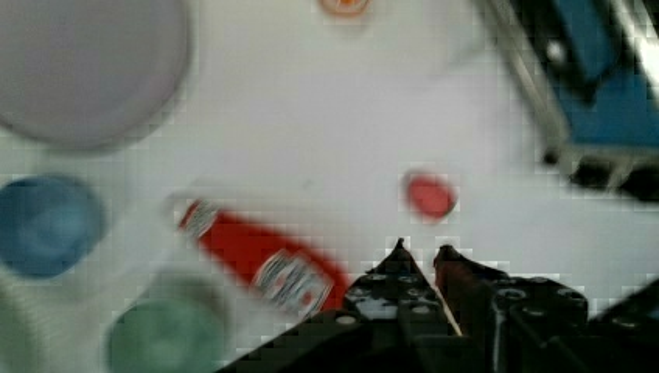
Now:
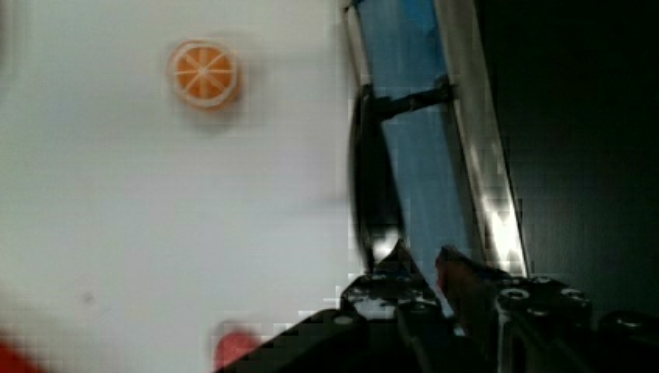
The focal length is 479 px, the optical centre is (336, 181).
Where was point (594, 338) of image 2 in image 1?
on the gripper
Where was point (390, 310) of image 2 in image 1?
on the gripper
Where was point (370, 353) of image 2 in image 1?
on the gripper
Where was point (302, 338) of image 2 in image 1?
on the gripper
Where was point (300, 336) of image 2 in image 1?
on the gripper
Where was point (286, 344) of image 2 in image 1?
on the gripper
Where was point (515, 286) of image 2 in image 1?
on the gripper
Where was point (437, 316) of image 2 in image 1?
on the gripper
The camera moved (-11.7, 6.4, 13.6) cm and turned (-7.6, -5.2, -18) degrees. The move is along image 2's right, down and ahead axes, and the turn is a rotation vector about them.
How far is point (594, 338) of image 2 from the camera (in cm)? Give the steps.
Match in image 1: it moves with the camera, so can't triangulate
Estimated depth ≈ 8.8 cm
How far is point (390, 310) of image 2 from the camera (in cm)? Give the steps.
Match in image 1: it moves with the camera, so can't triangulate
Estimated depth ≈ 11.3 cm
